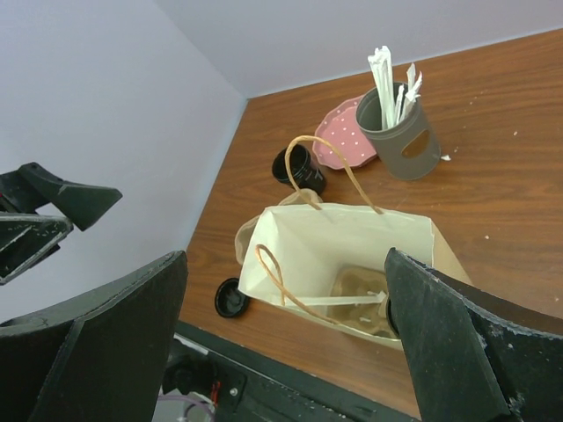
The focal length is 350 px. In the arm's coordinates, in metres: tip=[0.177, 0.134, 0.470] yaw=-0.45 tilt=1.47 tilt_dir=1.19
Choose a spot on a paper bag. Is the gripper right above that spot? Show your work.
Paper bag: pixel (303, 245)
Where the gripper would land: (477, 380)
Offset right in the picture ≈ -0.158 m
Offset up in the picture ≈ 0.173 m
Picture right, in the arm's axes = (cos(yaw), sin(yaw)) = (cos(-0.45), sin(-0.45)) = (0.900, -0.435)
Picture up, in the arm's axes = (-sin(yaw), cos(yaw)) = (0.435, 0.900)
Move = offset right · picture right + offset up · picture up = -0.158 · (0.900, -0.435) + 0.173 · (0.435, 0.900) = (-0.067, 0.224) m
Target = tip + move = (0.177, 0.134) + (-0.067, 0.224) = (0.110, 0.358) m
Length of the move = √((-0.067)² + 0.224²) = 0.234 m
Lined up (within 0.02 m)? 0.234 ≥ 0.02, so no
